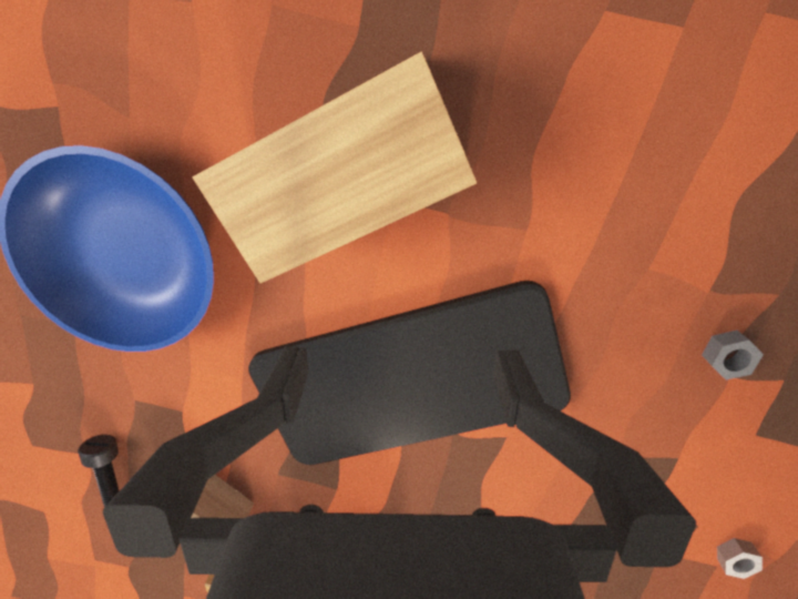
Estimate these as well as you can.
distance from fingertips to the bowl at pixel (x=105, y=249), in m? 0.161 meters.
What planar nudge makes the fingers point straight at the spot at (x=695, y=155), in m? 0.121 meters right, 0.057 meters up.
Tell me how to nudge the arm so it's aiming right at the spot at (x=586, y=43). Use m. 0.070 meters right, 0.098 meters up.
